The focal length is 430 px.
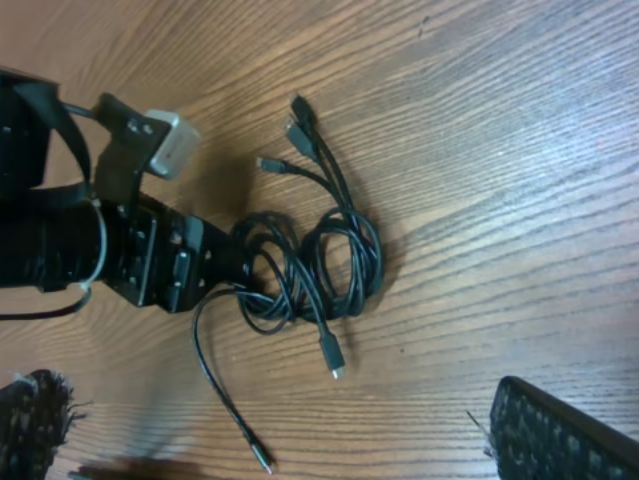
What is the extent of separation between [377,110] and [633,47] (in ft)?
0.458

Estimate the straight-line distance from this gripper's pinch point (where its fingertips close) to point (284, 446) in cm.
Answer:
30.5

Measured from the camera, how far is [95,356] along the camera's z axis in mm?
518

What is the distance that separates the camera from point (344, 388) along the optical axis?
331mm

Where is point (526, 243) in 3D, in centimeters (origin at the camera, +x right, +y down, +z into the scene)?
(11.9, 0.2, 26.0)

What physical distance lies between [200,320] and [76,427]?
12.23 inches

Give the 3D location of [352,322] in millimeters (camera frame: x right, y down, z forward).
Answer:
(23, 60, 323)

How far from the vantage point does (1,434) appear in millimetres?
68

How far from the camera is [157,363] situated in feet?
1.480

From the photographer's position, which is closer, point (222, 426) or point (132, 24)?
point (222, 426)

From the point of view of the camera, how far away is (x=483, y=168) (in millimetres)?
270

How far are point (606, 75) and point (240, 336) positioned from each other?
0.317 meters

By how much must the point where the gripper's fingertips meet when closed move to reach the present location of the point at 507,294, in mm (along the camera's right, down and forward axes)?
(119, -2, 172)

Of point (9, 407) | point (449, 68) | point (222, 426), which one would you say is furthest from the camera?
point (222, 426)

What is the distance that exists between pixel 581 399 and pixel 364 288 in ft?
0.443

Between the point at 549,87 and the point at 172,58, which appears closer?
the point at 549,87

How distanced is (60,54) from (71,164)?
14.4cm

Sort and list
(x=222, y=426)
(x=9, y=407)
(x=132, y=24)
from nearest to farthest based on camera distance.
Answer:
(x=9, y=407)
(x=222, y=426)
(x=132, y=24)

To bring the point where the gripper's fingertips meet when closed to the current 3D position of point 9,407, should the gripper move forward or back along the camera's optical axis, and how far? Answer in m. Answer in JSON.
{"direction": "back", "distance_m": 0.023}

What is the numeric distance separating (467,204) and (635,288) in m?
0.094

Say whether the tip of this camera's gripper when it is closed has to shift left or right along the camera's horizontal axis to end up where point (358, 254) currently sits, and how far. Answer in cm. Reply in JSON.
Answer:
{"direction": "right", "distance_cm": 3.3}

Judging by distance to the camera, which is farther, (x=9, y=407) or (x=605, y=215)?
(x=605, y=215)

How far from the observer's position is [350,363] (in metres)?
0.326

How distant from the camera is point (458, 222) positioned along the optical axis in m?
0.279

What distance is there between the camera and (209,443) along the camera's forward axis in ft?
1.363

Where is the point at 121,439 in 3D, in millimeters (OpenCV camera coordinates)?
(-236, 238, 498)

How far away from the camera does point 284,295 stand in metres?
0.329
